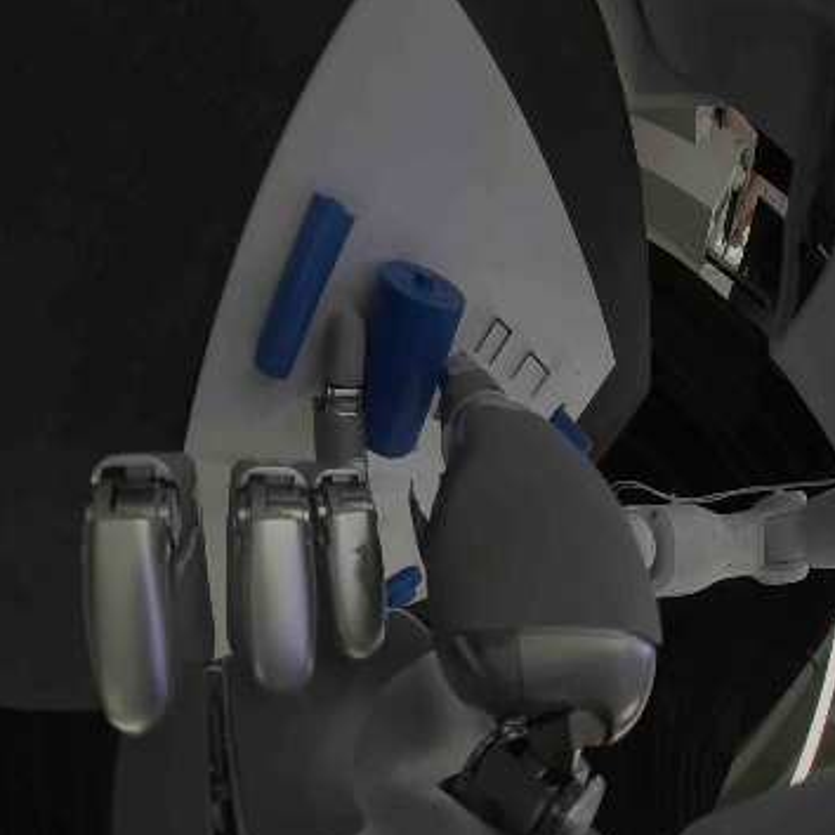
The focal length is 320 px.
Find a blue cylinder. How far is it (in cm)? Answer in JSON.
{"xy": [416, 314], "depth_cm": 10.3}
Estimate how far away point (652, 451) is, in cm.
99.0
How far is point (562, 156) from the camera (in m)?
0.126
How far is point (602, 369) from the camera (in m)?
0.303
